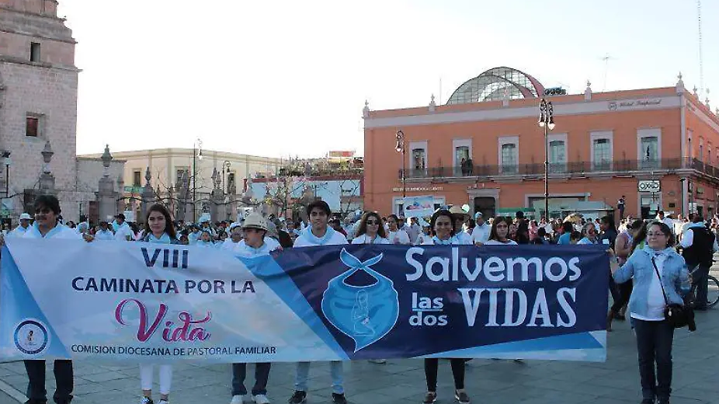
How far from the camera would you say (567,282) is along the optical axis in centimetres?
683

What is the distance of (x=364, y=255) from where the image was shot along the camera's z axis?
6.79 m

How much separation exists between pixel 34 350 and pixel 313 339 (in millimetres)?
2395

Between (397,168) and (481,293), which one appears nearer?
(481,293)

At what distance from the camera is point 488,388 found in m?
7.64

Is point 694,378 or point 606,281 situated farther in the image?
point 694,378

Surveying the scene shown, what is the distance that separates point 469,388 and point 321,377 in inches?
61.6

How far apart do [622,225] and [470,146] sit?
29420mm

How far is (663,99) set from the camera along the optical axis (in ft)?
144

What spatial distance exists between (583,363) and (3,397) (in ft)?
20.2

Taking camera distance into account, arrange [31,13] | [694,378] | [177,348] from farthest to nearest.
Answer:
[31,13] → [694,378] → [177,348]

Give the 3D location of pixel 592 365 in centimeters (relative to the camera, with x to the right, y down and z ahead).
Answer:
(264, 185, 873)

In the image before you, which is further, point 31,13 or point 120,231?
point 31,13

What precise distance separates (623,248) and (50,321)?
7.59 metres

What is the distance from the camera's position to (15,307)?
644 cm

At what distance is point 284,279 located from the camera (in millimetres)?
6694

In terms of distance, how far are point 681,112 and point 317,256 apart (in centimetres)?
4149

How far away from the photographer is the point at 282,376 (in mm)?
8151

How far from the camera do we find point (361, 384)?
7778 millimetres

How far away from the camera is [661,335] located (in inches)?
266

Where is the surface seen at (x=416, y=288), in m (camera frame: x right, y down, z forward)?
(0.51, 0.77, 6.79)

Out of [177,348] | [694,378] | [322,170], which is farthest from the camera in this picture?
[322,170]

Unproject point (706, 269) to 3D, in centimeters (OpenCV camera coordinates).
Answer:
(608, 119, 1361)
